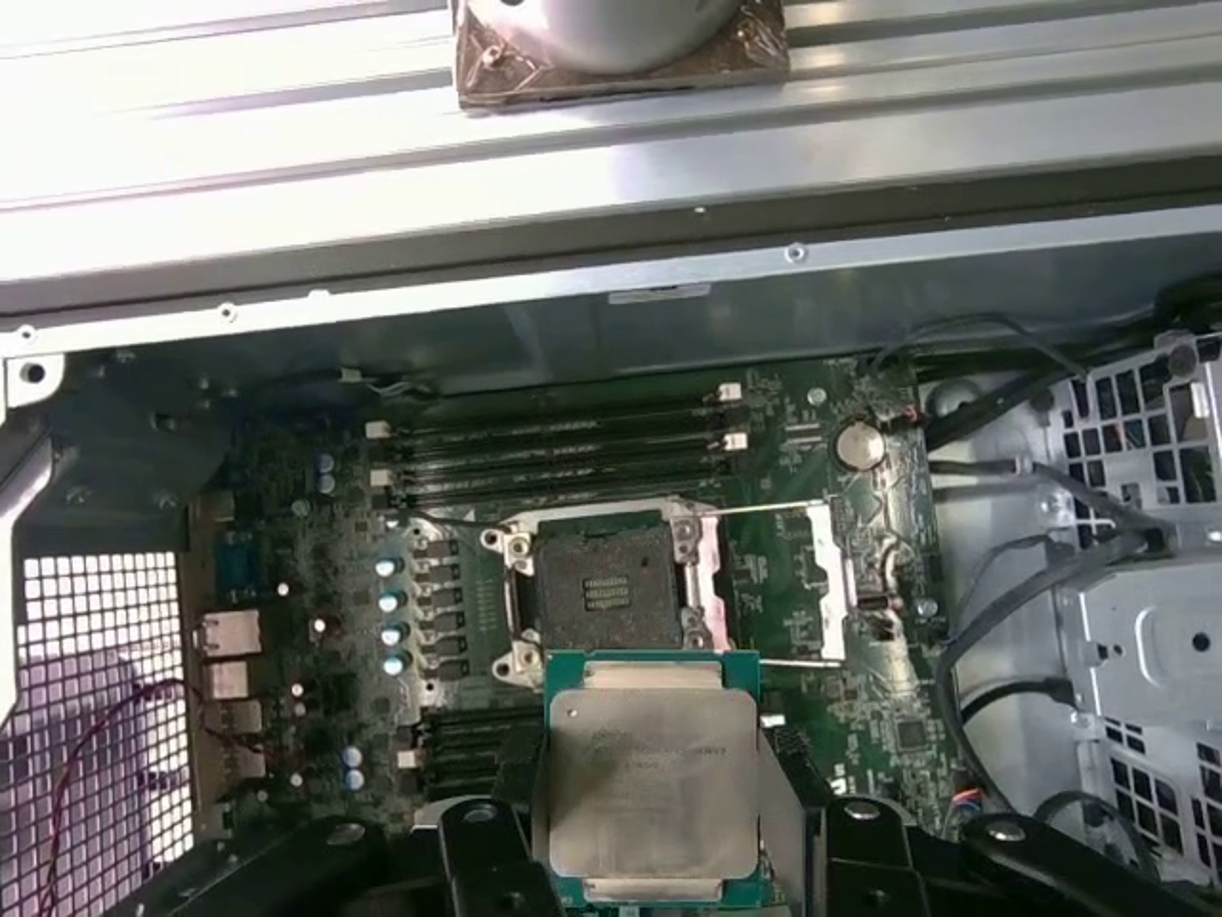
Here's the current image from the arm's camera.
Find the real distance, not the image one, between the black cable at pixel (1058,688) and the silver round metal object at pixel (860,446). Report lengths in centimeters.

13.4

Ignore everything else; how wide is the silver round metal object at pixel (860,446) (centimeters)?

2.0

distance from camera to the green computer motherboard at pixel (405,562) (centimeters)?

32.6

